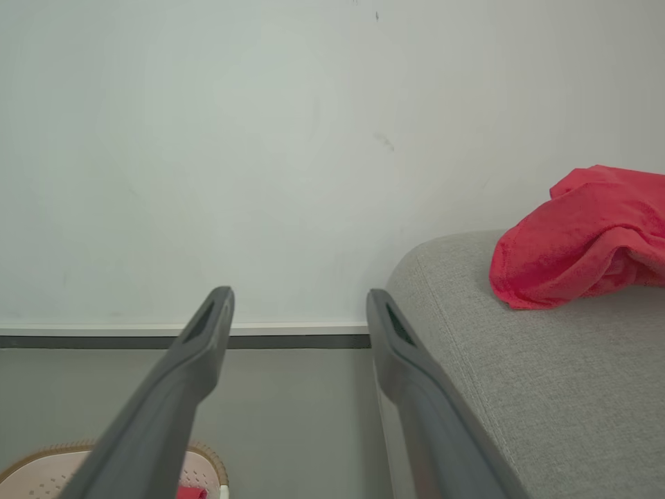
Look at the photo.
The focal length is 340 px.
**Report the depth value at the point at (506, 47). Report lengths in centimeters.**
48.7 centimeters

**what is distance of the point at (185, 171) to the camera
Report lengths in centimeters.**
54.9 centimeters

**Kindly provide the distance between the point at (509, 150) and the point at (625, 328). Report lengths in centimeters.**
36.0 centimeters

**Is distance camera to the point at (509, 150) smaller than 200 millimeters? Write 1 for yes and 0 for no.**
0

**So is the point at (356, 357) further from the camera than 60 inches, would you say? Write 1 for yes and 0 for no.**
0

